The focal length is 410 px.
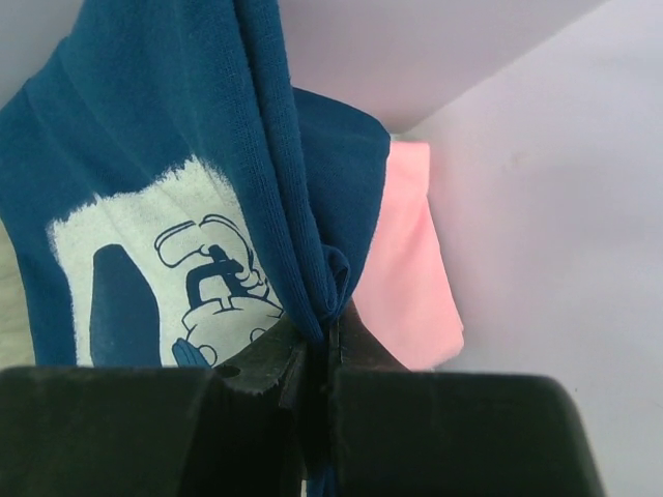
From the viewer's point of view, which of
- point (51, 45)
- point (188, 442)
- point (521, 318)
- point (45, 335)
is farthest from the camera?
point (521, 318)

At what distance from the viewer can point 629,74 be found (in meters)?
0.20

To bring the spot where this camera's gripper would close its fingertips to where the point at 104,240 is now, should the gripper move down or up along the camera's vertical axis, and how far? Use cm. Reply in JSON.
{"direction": "up", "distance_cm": 2.1}

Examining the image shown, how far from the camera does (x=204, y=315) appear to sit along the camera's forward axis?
15.1 cm

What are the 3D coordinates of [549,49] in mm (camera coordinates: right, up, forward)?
(121, 114, 233)

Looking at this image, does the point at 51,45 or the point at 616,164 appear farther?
the point at 616,164

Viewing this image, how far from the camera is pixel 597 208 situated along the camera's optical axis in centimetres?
22.7

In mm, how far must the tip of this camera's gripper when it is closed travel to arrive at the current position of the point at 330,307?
44

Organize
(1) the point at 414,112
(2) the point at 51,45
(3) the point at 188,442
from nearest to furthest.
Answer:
(3) the point at 188,442, (2) the point at 51,45, (1) the point at 414,112

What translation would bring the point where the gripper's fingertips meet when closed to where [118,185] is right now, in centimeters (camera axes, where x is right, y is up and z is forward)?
(-8.1, 4.2, 0.7)

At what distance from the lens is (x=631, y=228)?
21.3cm

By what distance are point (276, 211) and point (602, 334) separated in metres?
0.23

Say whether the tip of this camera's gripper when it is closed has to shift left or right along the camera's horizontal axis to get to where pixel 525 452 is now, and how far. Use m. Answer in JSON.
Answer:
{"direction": "right", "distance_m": 0.019}

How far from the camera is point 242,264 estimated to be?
5.79 inches

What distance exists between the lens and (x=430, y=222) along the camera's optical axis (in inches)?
13.26

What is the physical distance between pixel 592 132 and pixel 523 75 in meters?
0.06

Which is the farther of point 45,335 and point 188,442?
point 45,335

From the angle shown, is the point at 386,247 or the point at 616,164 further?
the point at 386,247

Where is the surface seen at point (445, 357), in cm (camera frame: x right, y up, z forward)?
(8.4, -8.8, 32.2)

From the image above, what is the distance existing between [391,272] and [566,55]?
0.575 ft

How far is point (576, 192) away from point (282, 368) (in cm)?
22.4

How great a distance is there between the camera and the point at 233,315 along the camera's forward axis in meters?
0.15

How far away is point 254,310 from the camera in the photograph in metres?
0.15

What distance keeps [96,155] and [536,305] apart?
10.41 inches

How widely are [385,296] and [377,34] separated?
0.18 m

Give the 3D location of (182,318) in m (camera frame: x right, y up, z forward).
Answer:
(-0.060, -0.027, 0.155)

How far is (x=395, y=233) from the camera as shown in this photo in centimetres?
31.4
